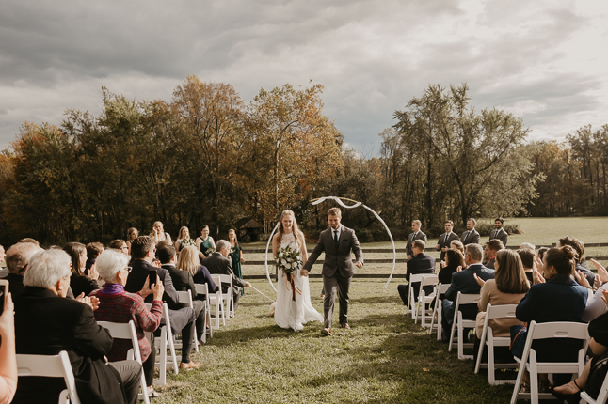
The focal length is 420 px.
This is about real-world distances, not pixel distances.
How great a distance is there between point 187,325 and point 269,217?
28.5m

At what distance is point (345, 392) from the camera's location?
5.04 m

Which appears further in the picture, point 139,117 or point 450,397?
point 139,117

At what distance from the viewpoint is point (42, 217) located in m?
38.9

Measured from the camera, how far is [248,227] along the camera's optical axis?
38.0m

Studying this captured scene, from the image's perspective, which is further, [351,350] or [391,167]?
[391,167]

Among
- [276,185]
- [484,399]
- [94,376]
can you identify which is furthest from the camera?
[276,185]

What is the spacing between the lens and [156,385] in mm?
5353

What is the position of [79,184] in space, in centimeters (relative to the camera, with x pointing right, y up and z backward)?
(-1993, 159, -3793)

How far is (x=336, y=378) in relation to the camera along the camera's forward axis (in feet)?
18.1

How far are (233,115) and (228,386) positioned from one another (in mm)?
33193

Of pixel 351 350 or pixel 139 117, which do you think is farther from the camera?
pixel 139 117

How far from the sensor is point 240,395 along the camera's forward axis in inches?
200

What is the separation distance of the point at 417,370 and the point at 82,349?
165 inches

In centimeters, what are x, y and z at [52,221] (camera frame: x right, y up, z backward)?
(-2337, -174, -3990)

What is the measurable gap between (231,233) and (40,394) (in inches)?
332

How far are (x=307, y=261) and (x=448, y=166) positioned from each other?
3292 cm

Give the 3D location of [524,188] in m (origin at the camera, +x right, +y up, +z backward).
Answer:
(20.20, 1.26, -37.44)

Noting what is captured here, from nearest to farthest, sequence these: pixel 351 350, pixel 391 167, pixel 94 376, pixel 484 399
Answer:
pixel 94 376 → pixel 484 399 → pixel 351 350 → pixel 391 167

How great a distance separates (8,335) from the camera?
2629 millimetres

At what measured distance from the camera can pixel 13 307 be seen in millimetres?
2935

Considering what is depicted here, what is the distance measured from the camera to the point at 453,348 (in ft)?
21.7

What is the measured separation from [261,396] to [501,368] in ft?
9.71
